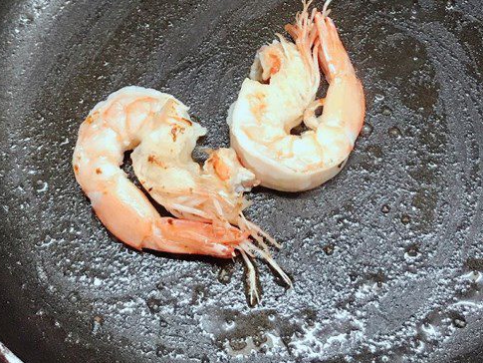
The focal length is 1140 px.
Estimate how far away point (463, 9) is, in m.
0.41
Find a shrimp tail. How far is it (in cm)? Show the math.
Location: (194, 237)
Edges: (142, 241), (246, 239)
Apparent span = √((246 - 142)² + (241 - 239)²) = 104 px
Physical span ≈ 3.3 cm
Depth = focal length × physical span / apparent span = 1140 × 3.3 / 104 = 36.2 cm
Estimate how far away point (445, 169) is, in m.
0.39
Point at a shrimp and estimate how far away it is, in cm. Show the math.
Location: (165, 181)
Edges: (90, 114), (291, 283)
Apparent span = √((291 - 90)² + (283 - 114)²) = 263 px
Physical span ≈ 8.5 cm
Depth = focal length × physical span / apparent span = 1140 × 8.5 / 263 = 36.8 cm
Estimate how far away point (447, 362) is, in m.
0.36
